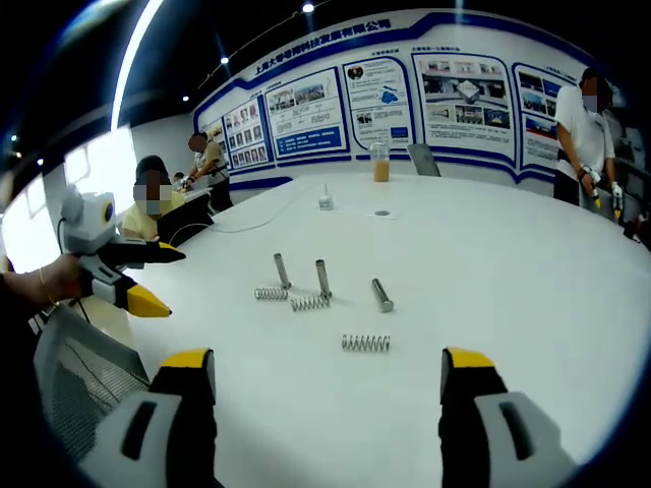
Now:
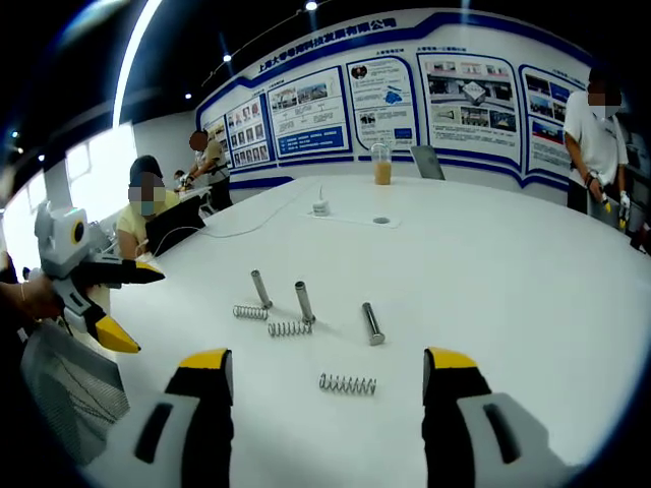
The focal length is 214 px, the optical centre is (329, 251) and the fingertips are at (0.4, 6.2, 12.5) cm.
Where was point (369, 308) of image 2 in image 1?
[377, 283]
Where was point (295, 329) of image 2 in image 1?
[315, 303]
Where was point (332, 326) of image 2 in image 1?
[347, 299]
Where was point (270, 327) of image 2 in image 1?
[292, 302]
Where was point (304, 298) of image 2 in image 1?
[323, 275]
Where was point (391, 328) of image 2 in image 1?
[398, 299]
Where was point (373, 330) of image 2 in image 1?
[383, 300]
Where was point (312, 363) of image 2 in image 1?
[331, 330]
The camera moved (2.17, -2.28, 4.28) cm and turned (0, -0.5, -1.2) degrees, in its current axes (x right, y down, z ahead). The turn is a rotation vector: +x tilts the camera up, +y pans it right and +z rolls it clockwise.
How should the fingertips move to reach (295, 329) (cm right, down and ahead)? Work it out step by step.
Match in image 1: (315, 303)
Lens distortion: too large to triangulate
Depth ≈ 23.9 cm
Right of the camera ≈ -4.0 cm
Down from the camera ≈ 9.3 cm
From the fingertips = (right, down, depth) - fingertips = (-4.0, 9.3, 23.9) - (0.4, 6.2, 12.5) = (-4.4, 3.1, 11.4) cm
Would the fingertips close on that exact spot? no
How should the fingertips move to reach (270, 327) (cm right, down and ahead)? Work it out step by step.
Match in image 1: (292, 302)
Lens distortion: too large to triangulate
Depth ≈ 24.1 cm
Right of the camera ≈ -7.2 cm
Down from the camera ≈ 9.3 cm
From the fingertips = (right, down, depth) - fingertips = (-7.2, 9.3, 24.1) - (0.4, 6.2, 12.5) = (-7.6, 3.1, 11.6) cm
Would the fingertips close on that exact spot? no
